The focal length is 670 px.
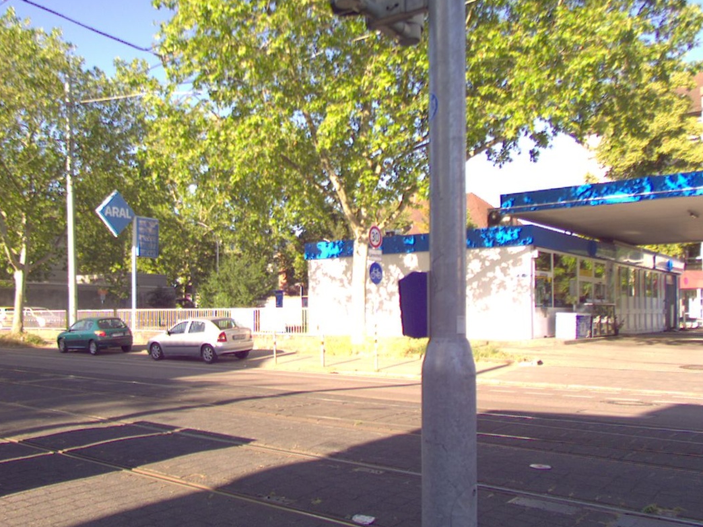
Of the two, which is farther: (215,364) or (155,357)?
(155,357)

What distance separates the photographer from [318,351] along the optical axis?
21828 millimetres

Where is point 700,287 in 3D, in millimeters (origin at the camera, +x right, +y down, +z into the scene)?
(24502, 1748, 51176)

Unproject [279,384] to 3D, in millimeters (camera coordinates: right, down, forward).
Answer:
(-1435, 2352, 13225)

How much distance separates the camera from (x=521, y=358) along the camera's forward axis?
721 inches

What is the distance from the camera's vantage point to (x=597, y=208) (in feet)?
77.8

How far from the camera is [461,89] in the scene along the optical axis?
191cm

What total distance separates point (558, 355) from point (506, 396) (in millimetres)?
8362

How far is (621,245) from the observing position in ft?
109

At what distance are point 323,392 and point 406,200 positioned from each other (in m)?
9.77

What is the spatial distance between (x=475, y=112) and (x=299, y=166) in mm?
24919

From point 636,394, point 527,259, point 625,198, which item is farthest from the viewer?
point 527,259

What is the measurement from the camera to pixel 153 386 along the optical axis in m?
12.2

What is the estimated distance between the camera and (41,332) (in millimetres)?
33943

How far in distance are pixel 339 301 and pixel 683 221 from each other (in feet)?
44.4

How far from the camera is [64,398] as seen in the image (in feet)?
33.3

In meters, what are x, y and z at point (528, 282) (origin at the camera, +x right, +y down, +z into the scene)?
(5.90, 0.65, 23.69)

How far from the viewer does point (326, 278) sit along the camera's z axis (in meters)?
28.5

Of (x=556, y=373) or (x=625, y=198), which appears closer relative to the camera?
(x=556, y=373)

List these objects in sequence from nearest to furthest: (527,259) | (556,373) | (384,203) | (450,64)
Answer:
(450,64), (556,373), (384,203), (527,259)

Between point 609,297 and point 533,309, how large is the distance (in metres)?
9.02

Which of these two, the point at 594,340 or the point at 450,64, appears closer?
the point at 450,64

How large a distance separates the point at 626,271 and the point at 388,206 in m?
17.0
